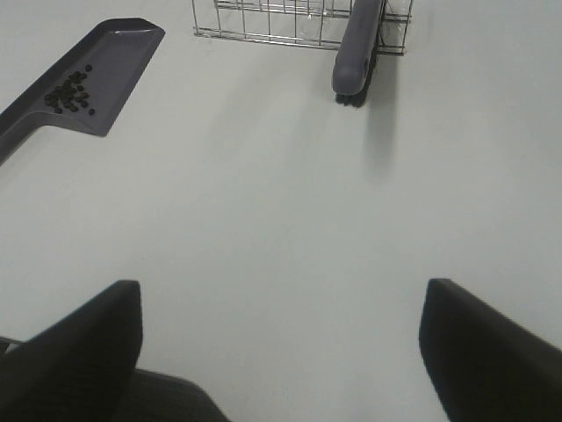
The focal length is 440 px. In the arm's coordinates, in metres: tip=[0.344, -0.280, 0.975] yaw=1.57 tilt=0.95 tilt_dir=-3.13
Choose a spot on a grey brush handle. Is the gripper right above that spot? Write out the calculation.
Grey brush handle: at (360, 37)
Going straight down, the gripper lands at: (275, 421)
Gap right in the picture ~ 0.075 m
Gap up in the picture ~ 0.298 m
Picture right, in the arm's axes = (cos(yaw), sin(yaw)) = (cos(1.57), sin(1.57)) = (0.001, 1.000)
Picture up, in the arm's axes = (-sin(yaw), cos(yaw)) = (-1.000, 0.001)
Move = gap right * picture right + gap up * picture up = 0.075 * (0.001, 1.000) + 0.298 * (-1.000, 0.001) = (-0.298, 0.075) m
New position = tip + move = (0.344, -0.280) + (-0.298, 0.075) = (0.046, -0.205) m
Length of the move = sqrt((-0.298)**2 + 0.075**2) = 0.307 m
Lined up (within 0.02 m)? 0.307 >= 0.02, so no
